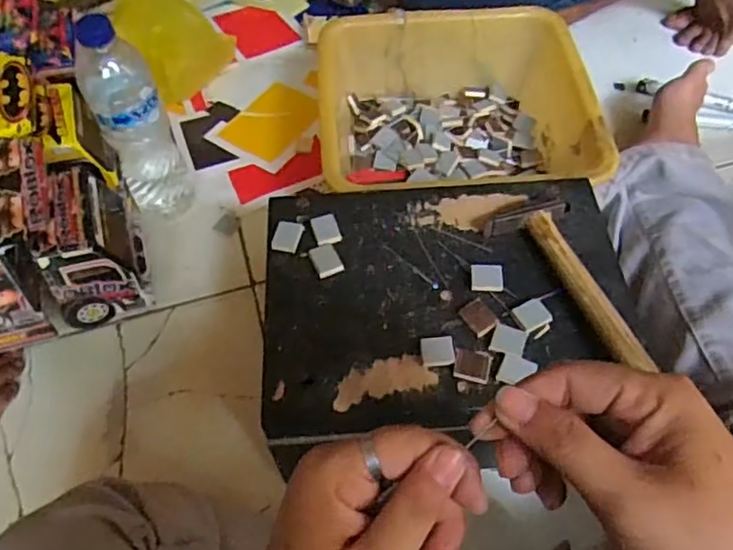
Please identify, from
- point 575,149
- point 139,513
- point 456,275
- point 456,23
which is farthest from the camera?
point 456,23

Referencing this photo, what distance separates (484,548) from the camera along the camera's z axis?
18.86 inches

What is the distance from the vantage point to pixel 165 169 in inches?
25.20

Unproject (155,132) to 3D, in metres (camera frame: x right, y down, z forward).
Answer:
(-0.216, -0.146, 0.620)

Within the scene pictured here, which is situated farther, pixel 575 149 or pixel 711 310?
pixel 575 149

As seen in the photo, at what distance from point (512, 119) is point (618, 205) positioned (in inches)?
6.84

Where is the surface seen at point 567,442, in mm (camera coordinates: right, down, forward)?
(69, 57, 207)

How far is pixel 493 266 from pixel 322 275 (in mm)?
132

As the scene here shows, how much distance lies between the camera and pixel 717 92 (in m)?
0.769

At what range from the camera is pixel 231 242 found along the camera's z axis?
66.4 cm

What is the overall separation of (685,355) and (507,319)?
15.2 centimetres

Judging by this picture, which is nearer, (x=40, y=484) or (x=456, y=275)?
(x=456, y=275)

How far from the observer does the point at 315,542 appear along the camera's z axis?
0.221 m

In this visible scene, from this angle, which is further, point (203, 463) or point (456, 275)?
point (203, 463)

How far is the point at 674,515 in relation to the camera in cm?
19.0

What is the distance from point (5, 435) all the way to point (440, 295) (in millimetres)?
413

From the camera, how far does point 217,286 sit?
2.072 feet

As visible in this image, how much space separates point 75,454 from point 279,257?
26.2cm

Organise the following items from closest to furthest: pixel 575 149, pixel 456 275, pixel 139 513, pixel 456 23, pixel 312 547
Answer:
pixel 312 547, pixel 139 513, pixel 456 275, pixel 575 149, pixel 456 23

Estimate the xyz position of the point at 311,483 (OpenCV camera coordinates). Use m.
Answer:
(-0.021, 0.079, 0.230)

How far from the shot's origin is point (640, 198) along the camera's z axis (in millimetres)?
613

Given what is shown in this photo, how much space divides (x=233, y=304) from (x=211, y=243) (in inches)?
3.47

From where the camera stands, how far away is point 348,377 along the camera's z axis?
426 millimetres
